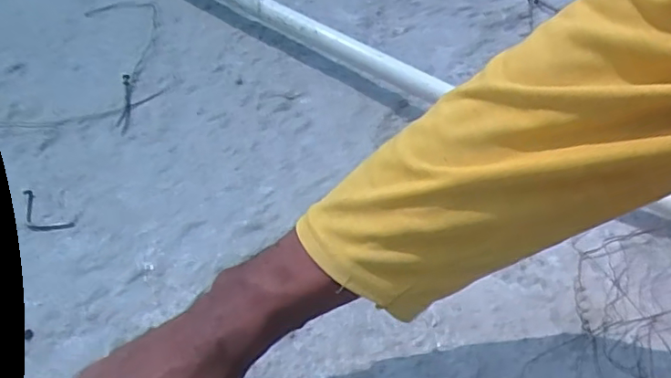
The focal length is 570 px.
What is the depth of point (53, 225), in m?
0.50
